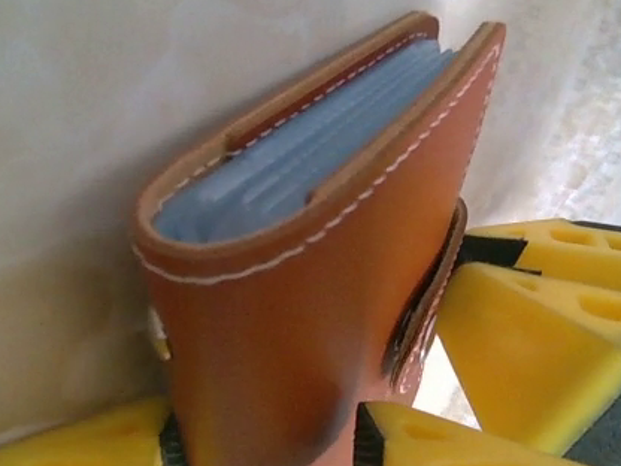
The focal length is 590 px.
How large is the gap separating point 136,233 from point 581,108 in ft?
0.73

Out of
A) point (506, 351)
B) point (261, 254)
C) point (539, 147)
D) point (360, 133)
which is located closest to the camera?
point (261, 254)

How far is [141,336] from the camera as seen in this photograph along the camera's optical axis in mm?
84

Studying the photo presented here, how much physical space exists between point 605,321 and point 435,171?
41 millimetres

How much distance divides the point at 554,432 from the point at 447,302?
0.03 m

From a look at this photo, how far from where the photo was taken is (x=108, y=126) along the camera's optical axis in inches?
2.54

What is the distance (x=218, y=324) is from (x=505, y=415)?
0.241ft

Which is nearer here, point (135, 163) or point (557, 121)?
point (135, 163)

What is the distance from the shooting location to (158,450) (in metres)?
0.07

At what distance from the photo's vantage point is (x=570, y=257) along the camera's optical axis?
14.0 cm

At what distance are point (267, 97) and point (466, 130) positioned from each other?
0.04 meters

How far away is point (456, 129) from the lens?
0.310 feet

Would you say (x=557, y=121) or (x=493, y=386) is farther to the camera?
(x=557, y=121)

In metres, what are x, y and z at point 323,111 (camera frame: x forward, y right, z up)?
(0.083, 0.002, 0.017)

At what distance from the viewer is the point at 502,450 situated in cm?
7.5

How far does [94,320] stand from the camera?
7.6 cm

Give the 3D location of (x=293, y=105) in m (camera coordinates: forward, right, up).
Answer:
(0.082, -0.002, 0.018)

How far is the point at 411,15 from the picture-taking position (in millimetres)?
104

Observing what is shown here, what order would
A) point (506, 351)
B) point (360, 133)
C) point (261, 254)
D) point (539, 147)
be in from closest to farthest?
point (261, 254) → point (360, 133) → point (506, 351) → point (539, 147)

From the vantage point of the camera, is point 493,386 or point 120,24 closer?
point 120,24

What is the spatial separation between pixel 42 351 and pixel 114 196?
21mm

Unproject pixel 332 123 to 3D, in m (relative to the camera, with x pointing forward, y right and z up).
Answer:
(0.080, 0.003, 0.015)

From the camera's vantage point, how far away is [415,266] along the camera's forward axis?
102 mm
